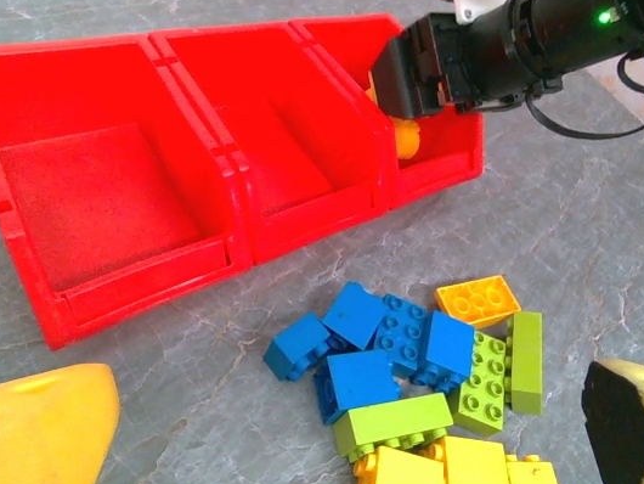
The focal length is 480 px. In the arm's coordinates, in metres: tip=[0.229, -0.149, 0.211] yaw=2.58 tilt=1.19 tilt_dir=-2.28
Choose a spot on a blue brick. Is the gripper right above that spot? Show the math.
Blue brick: at (355, 378)
Where the gripper would land: below the picture
Error right in the picture ≈ 0.065 m
Error up in the picture ≈ 0.074 m
Picture right, in the arm's axes = (cos(yaw), sin(yaw)) = (cos(2.58), sin(2.58)) = (-0.846, 0.533)
Picture up, in the arm's axes = (-sin(yaw), cos(yaw)) = (-0.533, -0.846)
Move = error right × picture right + error up × picture up = 0.065 × (-0.846, 0.533) + 0.074 × (-0.533, -0.846) = (-0.094, -0.028) m
Goal = tip + move = (0.229, -0.149) + (-0.094, -0.028) = (0.135, -0.177) m
Distance to move = √((-0.094)² + (-0.028)²) = 0.098 m
Lined up (within 0.02 m)? 0.098 ≥ 0.02, so no
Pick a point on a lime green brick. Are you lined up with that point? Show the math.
Lime green brick: at (476, 401)
Where the gripper would land: below the picture
Error right in the picture ≈ 0.151 m
Error up in the picture ≈ 0.072 m
Picture right, in the arm's axes = (cos(yaw), sin(yaw)) = (cos(2.58), sin(2.58)) = (-0.846, 0.533)
Picture up, in the arm's axes = (-sin(yaw), cos(yaw)) = (-0.533, -0.846)
Move = error right × picture right + error up × picture up = 0.151 × (-0.846, 0.533) + 0.072 × (-0.533, -0.846) = (-0.166, 0.020) m
Goal = tip + move = (0.229, -0.149) + (-0.166, 0.020) = (0.063, -0.129) m
Distance to move = √((-0.166)² + 0.020²) = 0.167 m
Lined up (within 0.02 m)? 0.167 ≥ 0.02, so no
